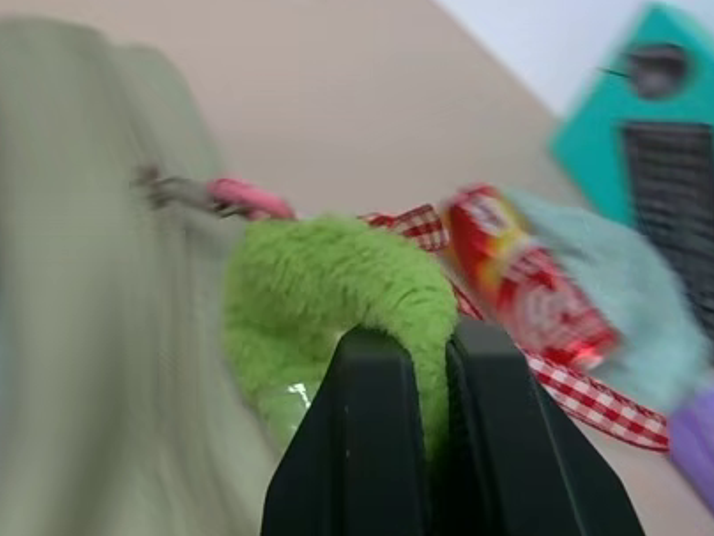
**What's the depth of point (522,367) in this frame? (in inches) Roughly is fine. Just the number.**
3

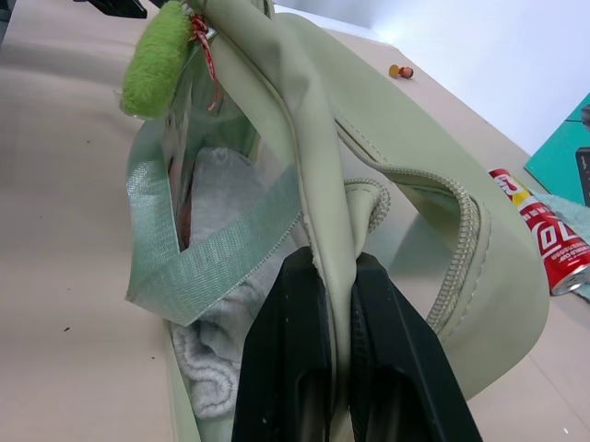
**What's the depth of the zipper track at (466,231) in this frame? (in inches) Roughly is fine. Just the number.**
3

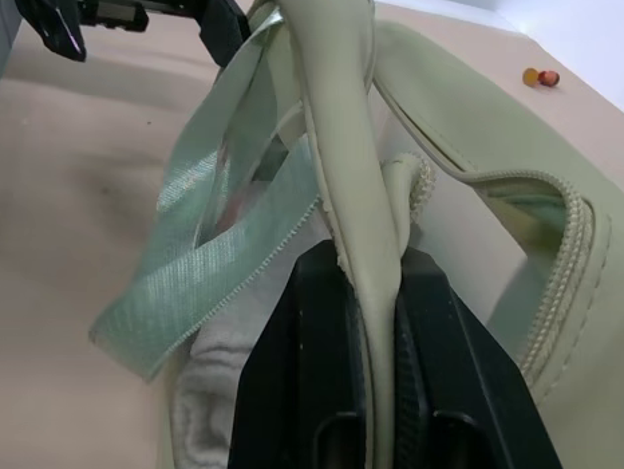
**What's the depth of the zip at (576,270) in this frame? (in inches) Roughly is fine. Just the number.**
3

